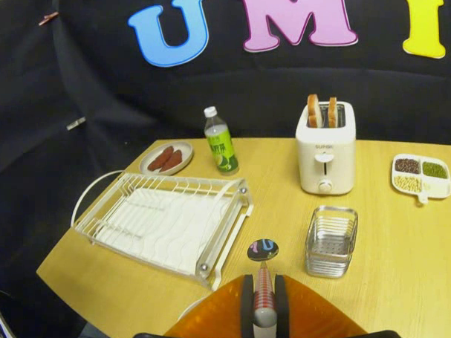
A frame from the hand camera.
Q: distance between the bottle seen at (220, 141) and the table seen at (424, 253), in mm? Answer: approximately 529 mm
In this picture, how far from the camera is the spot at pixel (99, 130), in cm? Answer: approximately 108.1 cm
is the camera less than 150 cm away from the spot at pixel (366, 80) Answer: yep
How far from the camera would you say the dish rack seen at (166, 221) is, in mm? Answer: approximately 551 mm
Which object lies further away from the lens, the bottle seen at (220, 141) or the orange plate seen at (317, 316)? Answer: the bottle
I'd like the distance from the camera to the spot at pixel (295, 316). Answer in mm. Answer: approximately 85 mm
